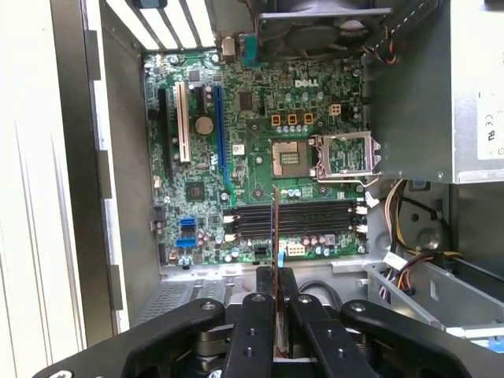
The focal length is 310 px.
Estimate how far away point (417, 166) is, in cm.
26.4
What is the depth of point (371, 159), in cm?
33.4
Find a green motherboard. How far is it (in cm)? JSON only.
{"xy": [233, 125], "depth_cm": 35.3}
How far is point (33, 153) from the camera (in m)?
0.37
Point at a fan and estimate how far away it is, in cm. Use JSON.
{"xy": [307, 29], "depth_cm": 23.7}
